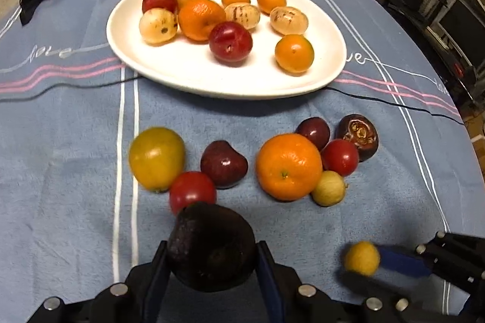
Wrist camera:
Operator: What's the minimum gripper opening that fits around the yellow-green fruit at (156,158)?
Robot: The physical width of the yellow-green fruit at (156,158) comes out to 37 mm.
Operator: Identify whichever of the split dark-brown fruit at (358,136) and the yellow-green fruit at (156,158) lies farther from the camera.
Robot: Comparing the split dark-brown fruit at (358,136) with the yellow-green fruit at (156,158), the object at greater depth is the split dark-brown fruit.
